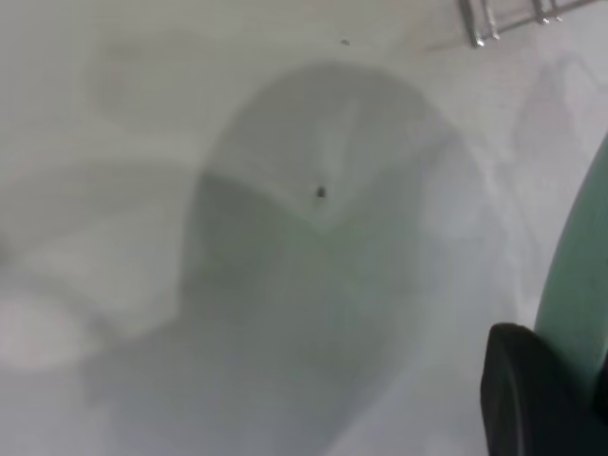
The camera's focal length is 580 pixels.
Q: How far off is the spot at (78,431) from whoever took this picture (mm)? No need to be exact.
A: 161 millimetres.
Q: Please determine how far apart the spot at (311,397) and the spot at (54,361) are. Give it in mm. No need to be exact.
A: 97 millimetres.
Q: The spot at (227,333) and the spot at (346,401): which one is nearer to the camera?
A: The spot at (227,333).
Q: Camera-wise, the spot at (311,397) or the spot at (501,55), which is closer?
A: The spot at (311,397).
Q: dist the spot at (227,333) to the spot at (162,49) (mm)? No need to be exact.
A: 95 millimetres.
